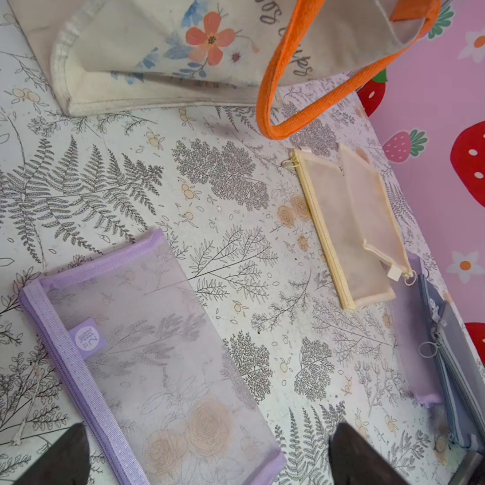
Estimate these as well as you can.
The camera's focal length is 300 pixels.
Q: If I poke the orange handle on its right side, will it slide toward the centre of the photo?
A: yes
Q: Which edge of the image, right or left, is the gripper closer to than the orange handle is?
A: left
